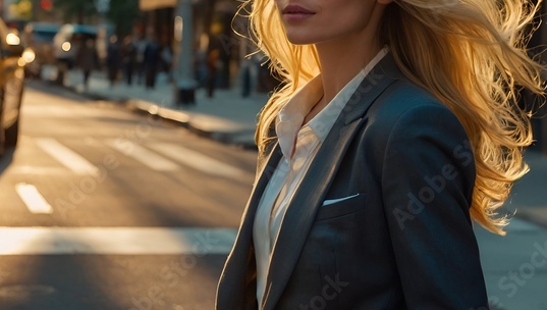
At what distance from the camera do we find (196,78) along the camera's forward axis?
38115 mm

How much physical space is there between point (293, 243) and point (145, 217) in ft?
26.3

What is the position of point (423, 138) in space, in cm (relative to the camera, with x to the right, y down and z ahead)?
(25, -3, 207)

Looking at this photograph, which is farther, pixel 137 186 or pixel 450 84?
pixel 137 186

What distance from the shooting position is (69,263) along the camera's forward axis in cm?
789

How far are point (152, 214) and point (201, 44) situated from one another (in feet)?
116

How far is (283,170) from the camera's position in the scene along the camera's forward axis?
2.50m

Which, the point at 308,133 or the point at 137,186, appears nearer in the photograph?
the point at 308,133

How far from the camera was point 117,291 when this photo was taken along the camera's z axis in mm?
7082

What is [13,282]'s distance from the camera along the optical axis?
721cm

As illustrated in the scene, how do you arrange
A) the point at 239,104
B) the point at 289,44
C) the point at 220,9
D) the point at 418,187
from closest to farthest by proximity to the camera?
the point at 418,187, the point at 289,44, the point at 239,104, the point at 220,9

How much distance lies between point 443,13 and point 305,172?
1.32ft

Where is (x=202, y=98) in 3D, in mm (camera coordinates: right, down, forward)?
(-1942, -1539, 33942)

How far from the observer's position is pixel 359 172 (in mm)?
2103

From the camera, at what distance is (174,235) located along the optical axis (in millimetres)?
9208

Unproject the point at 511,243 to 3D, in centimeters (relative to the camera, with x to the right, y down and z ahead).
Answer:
(177, 65, 944)

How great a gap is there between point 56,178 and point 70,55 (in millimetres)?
38438

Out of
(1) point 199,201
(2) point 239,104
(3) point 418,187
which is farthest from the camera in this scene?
(2) point 239,104

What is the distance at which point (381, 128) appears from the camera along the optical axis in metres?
2.11

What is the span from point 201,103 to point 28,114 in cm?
721

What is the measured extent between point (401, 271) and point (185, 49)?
27.1 m

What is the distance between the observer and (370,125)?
2.13 m

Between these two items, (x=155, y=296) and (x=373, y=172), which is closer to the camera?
(x=373, y=172)
